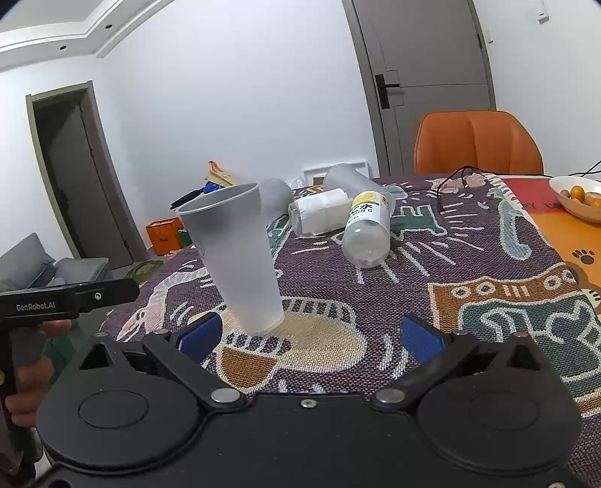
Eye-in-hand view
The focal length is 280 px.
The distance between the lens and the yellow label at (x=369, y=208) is 37.1 centimetres.
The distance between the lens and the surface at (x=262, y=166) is 201.3 centimetres.
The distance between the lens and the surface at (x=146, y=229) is 252.5 centimetres.
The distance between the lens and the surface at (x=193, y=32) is 154.1 centimetres.
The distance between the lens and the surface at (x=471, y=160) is 79.8 centimetres.
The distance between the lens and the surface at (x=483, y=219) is 38.7 centimetres.
